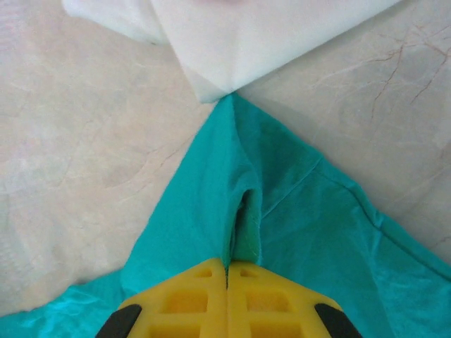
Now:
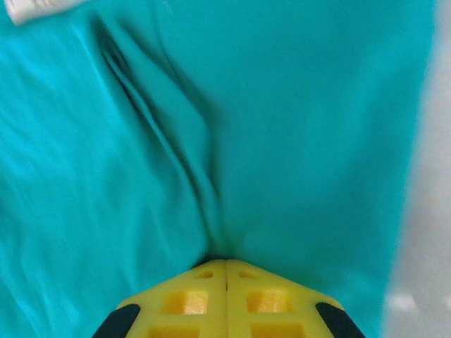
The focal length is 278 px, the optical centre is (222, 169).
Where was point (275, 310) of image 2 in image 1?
moved
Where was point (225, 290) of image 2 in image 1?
on the gripper
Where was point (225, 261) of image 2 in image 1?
on the gripper
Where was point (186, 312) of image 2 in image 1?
moved
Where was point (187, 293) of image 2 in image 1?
moved
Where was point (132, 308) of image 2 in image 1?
on the gripper
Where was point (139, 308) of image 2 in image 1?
on the gripper
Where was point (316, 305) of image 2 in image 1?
on the gripper
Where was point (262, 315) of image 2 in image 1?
on the gripper
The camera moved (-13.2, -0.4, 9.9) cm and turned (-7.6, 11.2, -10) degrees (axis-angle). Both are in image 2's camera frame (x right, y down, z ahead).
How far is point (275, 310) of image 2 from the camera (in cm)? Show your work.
In image 1: it moved, so can't triangulate
Estimated depth ~ 7.2 cm
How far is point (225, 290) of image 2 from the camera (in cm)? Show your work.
In image 1: it moves with the camera, so can't triangulate
Estimated depth ~ 6.9 cm
